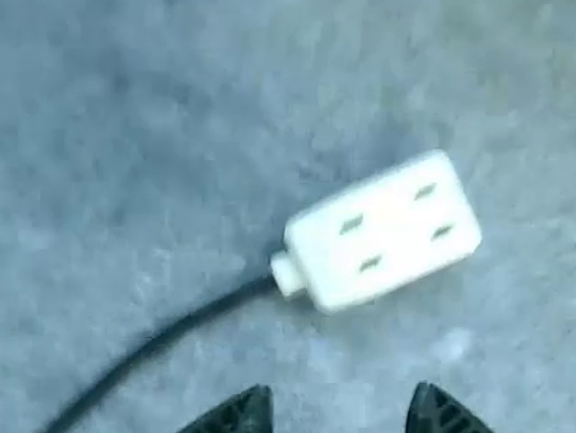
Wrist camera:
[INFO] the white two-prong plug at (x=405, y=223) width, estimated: 3 cm
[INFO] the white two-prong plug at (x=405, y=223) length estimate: 6 cm
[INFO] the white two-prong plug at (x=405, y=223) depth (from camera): 17 cm
